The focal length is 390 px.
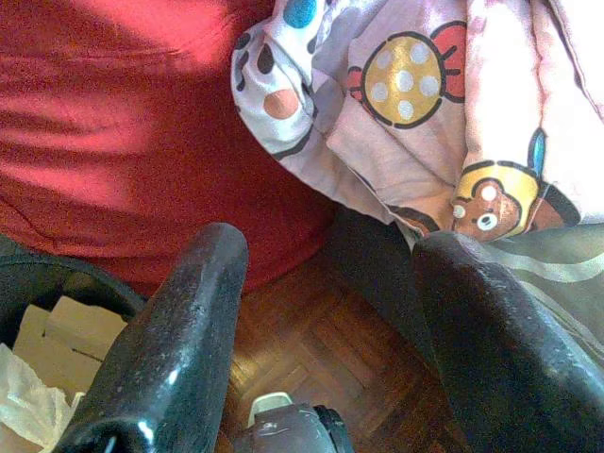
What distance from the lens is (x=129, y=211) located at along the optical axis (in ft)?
1.18

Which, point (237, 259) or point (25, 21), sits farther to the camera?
point (25, 21)

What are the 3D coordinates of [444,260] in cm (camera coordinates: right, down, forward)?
(3.2, 0.8, 8.6)

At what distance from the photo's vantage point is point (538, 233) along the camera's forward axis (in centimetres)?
29.1

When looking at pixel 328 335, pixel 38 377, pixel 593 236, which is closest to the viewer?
pixel 593 236

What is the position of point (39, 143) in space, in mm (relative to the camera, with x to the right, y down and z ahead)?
(-180, -57, 260)

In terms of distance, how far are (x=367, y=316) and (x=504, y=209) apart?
428 mm

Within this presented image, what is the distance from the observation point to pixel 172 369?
5.6 cm

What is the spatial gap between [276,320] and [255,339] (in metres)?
0.04

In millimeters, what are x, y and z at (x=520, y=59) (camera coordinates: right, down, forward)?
(145, -110, 248)

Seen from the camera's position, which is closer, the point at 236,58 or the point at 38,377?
the point at 236,58

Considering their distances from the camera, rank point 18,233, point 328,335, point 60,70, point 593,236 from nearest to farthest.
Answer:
1. point 60,70
2. point 593,236
3. point 18,233
4. point 328,335

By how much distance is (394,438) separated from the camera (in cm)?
56.8

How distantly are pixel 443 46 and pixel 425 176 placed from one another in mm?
92

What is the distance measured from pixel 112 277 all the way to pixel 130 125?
0.519 ft

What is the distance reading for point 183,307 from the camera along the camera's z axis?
2.54 inches

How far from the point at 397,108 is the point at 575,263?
0.18 meters

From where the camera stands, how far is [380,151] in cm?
29.9

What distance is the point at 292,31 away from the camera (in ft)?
0.91

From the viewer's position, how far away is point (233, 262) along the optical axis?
0.09 metres

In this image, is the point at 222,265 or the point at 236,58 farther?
the point at 236,58

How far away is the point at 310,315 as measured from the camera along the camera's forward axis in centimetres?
63.3

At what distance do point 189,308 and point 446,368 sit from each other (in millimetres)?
58
